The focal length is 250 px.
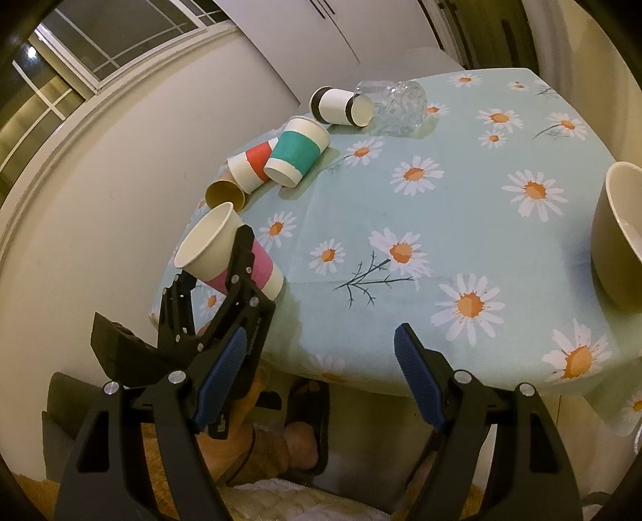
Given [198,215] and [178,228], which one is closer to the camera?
[198,215]

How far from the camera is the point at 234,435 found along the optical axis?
0.150 m

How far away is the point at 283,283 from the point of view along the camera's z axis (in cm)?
26.7

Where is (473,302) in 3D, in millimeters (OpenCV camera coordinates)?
(115, 28, 155)

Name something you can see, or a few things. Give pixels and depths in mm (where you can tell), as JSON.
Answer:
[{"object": "olive mug", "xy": [618, 237]}, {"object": "red-band cup", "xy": [251, 166]}, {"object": "black-band cup", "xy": [341, 106]}, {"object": "yellow cup", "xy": [225, 194], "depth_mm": 399}, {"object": "teal-band cup", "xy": [297, 150]}, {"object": "glass tumbler", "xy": [395, 104]}]

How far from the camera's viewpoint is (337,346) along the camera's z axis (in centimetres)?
19.8

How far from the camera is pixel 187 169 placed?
841 millimetres

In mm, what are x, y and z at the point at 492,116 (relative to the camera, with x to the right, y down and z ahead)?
(230, -195, 217)

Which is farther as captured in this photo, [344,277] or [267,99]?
[267,99]

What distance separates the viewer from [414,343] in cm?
9.3

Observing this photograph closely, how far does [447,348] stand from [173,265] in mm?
526

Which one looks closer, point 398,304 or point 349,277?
point 398,304

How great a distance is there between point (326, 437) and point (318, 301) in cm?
49.1

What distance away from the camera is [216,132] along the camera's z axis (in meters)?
0.954

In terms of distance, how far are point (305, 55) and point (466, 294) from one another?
168.0cm

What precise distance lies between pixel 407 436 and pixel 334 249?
481 mm

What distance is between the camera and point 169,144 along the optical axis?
2.484 ft

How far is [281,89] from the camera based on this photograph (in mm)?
1361
